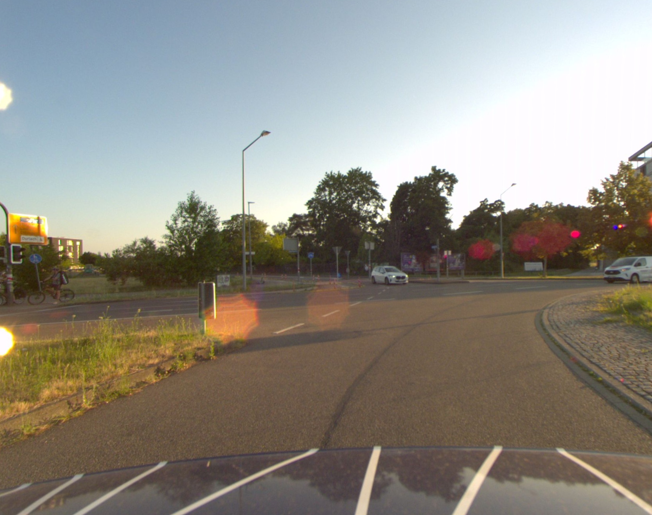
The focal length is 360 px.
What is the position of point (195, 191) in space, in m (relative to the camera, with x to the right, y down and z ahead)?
(-10.22, -5.27, 31.11)

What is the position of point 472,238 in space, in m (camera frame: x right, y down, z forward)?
(23.59, -3.07, 54.33)

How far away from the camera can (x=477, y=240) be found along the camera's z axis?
53282 millimetres

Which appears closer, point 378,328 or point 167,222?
point 378,328

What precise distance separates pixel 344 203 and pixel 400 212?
1341cm

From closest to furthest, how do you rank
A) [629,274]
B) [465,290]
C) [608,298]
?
[608,298], [465,290], [629,274]

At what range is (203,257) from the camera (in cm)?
3057

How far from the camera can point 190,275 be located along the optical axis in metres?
31.0

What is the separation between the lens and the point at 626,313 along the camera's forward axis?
26.7 feet

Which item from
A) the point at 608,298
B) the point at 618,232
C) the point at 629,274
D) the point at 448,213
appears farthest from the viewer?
the point at 448,213

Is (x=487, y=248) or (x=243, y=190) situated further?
(x=487, y=248)

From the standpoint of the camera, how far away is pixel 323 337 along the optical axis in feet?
27.8

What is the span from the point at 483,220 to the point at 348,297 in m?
55.2

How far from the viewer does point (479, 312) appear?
1123cm

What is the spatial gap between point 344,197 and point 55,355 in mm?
62378

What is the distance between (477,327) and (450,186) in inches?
1713

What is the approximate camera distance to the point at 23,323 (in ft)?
45.7

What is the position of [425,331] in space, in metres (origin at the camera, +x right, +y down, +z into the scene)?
(2.48, 1.82, 8.44)

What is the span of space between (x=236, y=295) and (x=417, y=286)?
1288cm

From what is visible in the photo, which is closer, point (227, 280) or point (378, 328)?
point (378, 328)

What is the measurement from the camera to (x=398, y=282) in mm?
28639

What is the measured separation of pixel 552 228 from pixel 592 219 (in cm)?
584

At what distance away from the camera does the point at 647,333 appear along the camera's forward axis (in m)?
6.22
